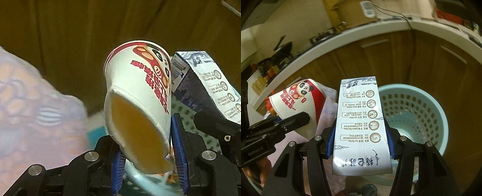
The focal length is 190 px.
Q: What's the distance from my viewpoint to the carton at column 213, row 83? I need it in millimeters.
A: around 157 mm
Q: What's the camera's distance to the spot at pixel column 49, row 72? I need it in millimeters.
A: around 544 mm
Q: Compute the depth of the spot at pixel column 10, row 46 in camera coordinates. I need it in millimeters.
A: around 387 mm
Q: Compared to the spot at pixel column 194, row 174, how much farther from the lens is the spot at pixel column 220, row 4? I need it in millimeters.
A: around 371 mm
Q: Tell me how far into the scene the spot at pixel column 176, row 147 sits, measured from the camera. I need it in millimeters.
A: around 88 mm
